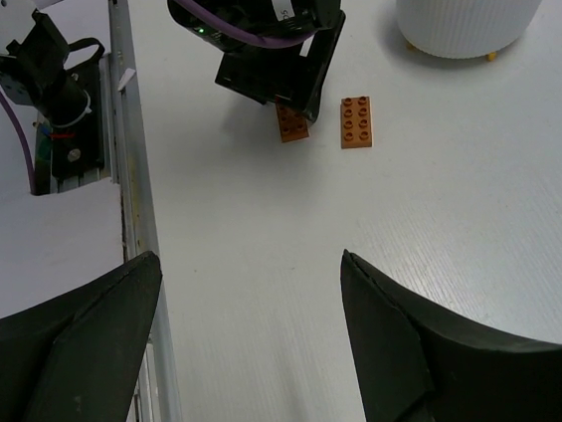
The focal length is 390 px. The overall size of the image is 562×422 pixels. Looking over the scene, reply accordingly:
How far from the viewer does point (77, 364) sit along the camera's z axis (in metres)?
0.082

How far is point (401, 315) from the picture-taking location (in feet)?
0.290

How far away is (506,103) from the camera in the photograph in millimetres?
419

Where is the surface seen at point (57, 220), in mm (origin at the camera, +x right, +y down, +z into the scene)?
(-276, 12, 468)

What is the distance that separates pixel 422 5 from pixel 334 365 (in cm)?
36.2

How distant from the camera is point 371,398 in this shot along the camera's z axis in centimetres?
10.7

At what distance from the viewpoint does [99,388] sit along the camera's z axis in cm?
9.3

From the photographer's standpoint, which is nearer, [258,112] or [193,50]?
[258,112]

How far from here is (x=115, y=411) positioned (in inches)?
4.08

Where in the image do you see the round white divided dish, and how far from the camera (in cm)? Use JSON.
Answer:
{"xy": [446, 28], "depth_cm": 40.7}

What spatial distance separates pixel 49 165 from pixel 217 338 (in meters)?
0.342

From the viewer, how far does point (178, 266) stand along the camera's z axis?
1.347 feet

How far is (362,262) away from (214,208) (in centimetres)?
31.6

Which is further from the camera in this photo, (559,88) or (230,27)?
(559,88)

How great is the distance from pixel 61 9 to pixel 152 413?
69.2 centimetres

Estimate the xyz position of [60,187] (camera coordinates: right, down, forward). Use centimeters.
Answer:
(-28.6, -3.0, 49.2)

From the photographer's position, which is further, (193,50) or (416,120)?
(193,50)

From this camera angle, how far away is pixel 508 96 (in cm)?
42.2
